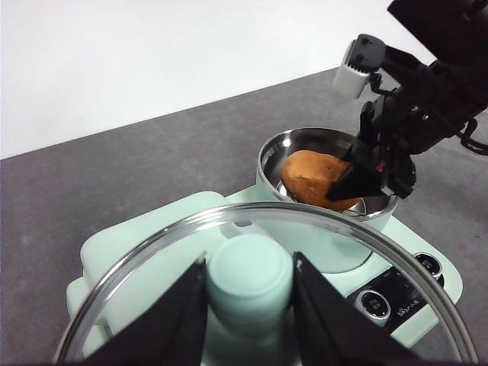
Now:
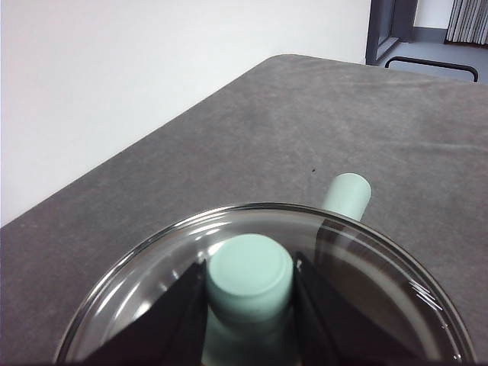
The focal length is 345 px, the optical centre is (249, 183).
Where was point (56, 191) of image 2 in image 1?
[200, 103]
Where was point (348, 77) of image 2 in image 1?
hidden
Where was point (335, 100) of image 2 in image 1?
hidden
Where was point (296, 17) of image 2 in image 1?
[400, 33]
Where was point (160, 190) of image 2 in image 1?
[265, 122]
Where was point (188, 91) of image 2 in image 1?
[299, 65]
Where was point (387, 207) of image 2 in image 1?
hidden
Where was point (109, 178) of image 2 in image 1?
[234, 106]
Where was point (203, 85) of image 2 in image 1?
[311, 65]
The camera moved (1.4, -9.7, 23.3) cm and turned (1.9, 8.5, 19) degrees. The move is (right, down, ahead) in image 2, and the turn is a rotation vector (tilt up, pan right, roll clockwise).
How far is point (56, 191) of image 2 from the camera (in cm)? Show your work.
Match in image 1: (200, 103)
Lens distortion: small
Corrected for the turn = (200, 103) rotated by (-1.9, -8.5, -19) degrees = (125, 141)
Disparity in x = 125 - 56 = 69 px
Pixels from centre = 125 - 249 = -124 px
Depth = (focal length * move right - pixels from centre * move ahead) / disparity = (345 * 1.4 - (-124) * 23.3) / 69 = (483 - (-2889.2)) / 69 = 3372.2 / 69 = 48.9 cm
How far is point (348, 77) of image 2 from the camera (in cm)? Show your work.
Match in image 1: hidden, so can't triangulate
Depth: about 69.2 cm
